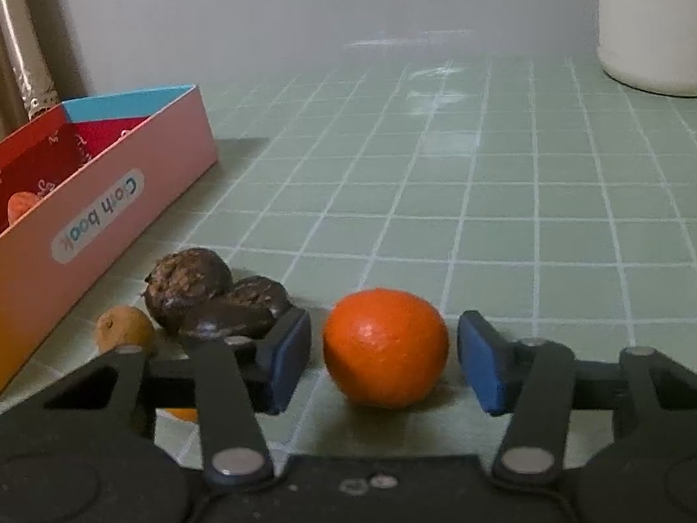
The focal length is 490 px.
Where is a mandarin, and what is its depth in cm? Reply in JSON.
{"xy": [385, 348], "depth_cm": 13.3}
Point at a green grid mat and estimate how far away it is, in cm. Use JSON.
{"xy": [595, 218], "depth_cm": 21.7}
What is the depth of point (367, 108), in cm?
37.3
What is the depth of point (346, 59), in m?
0.524
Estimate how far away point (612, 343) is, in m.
0.155
